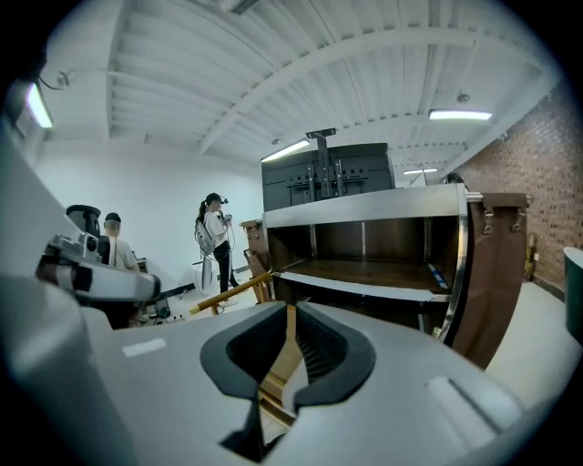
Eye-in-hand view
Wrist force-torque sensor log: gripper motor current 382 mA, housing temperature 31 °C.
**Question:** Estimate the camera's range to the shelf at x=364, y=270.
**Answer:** Around 58 cm.

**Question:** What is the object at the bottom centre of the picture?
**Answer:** It is a dark two-fingered gripper.

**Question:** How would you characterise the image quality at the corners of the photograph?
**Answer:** Dark, with heavy vignetting.

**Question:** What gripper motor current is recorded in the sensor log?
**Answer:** The recorded gripper motor current is 382 mA.

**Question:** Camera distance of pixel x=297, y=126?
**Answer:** Around 236 cm.

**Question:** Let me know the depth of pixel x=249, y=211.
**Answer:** Around 341 cm.

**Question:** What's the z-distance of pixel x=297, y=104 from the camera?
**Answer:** Around 177 cm.

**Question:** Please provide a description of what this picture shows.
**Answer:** The picture shows a wide-angle view past a dark gripper of a white-walled room with a brick wall on the right, a metal-edged brown shelving unit, a large black panel behind it, and two people on the left.

